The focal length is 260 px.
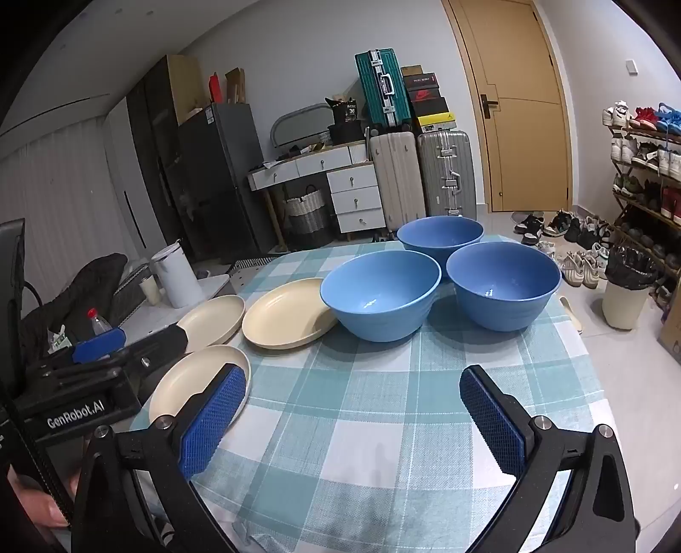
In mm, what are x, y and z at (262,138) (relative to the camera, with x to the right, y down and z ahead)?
(-839, -1466, 2024)

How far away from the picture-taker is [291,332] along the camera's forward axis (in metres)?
0.43

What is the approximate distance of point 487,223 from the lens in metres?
1.83

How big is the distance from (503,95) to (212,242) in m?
2.92

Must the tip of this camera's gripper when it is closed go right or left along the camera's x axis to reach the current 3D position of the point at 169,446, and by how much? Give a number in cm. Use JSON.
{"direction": "left", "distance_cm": 5.6}

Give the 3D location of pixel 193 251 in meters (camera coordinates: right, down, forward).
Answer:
(-1.694, -0.471, 2.398)

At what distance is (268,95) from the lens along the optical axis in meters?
1.77

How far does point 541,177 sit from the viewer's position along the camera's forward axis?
1.70 m

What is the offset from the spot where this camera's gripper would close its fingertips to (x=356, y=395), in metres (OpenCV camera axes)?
(0.005, 0.085, 0.173)

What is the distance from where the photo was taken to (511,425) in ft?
0.22

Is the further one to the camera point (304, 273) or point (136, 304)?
point (136, 304)

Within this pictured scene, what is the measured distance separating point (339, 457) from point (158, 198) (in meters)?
3.03

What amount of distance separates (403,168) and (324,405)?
1.64 metres

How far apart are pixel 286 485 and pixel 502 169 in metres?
2.43

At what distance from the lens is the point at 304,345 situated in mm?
403

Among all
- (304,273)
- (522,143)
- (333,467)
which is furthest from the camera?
(522,143)

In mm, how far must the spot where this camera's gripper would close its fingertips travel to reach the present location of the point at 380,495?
163

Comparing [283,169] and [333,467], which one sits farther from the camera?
[283,169]

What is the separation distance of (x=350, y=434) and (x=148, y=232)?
3.30 metres

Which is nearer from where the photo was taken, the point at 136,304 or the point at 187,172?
the point at 136,304

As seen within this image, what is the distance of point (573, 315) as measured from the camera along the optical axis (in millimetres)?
794

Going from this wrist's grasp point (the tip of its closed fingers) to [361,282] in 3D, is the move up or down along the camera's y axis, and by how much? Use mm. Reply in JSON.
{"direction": "up", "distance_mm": 58}

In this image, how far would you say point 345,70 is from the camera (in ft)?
5.16

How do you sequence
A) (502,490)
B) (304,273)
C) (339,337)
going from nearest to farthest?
(502,490) < (339,337) < (304,273)

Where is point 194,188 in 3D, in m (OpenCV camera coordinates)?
(-1.420, -0.964, 1.899)

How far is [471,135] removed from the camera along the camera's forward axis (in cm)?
169.1

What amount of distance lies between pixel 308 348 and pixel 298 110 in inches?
86.37
